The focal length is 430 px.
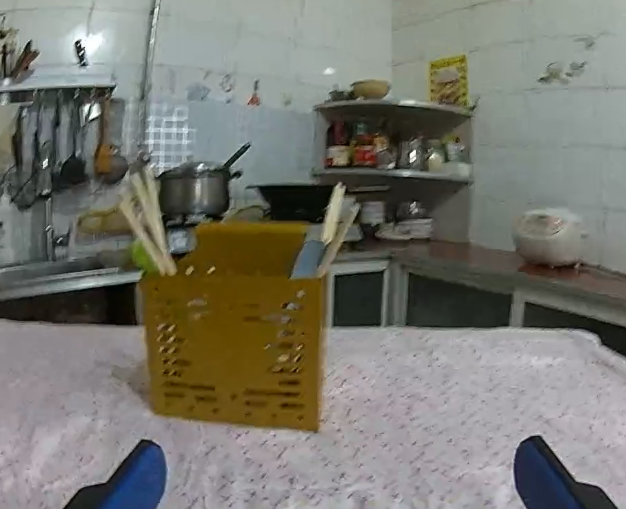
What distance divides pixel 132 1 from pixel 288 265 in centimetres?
165.7

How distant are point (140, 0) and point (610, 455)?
1971mm

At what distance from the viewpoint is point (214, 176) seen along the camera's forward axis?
1.327 meters

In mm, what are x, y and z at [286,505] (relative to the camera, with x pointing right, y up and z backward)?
(-19, -159, -236)

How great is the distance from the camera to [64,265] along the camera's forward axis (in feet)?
3.995

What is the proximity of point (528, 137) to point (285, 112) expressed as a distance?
43.27 inches

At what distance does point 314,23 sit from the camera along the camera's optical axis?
194.0 centimetres

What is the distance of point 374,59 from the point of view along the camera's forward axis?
7.170 feet

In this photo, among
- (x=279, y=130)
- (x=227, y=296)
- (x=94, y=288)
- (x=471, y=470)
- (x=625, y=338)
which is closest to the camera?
(x=471, y=470)

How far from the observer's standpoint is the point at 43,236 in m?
1.340

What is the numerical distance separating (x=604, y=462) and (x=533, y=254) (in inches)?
46.81

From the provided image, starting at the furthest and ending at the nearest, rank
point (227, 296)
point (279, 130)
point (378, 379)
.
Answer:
point (279, 130)
point (378, 379)
point (227, 296)

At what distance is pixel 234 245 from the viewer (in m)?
0.402

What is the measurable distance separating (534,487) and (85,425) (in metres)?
0.358

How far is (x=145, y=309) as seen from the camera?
340 millimetres

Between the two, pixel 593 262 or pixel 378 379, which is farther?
pixel 593 262

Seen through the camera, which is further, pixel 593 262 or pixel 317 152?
pixel 317 152

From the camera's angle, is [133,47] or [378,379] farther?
[133,47]

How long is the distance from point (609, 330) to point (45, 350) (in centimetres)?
122.6

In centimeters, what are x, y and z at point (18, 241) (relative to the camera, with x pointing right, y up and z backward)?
(-107.0, 8.7, -128.0)

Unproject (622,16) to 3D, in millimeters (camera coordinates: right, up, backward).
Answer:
(1220, 1046, -1193)

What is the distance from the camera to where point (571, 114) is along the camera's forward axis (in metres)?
1.466

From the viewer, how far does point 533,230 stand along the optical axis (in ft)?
4.261
